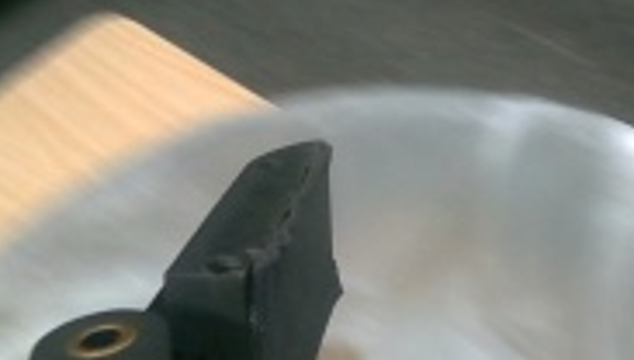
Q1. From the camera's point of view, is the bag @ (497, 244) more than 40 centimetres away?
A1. No.

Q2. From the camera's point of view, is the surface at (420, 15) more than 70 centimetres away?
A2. Yes.

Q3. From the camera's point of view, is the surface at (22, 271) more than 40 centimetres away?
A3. No.

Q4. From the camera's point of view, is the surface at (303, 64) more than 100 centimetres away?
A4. Yes.

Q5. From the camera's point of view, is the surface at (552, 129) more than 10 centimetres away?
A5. Yes.

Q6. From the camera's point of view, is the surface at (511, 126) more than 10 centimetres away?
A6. Yes.

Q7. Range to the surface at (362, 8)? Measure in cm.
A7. 142.7 centimetres.

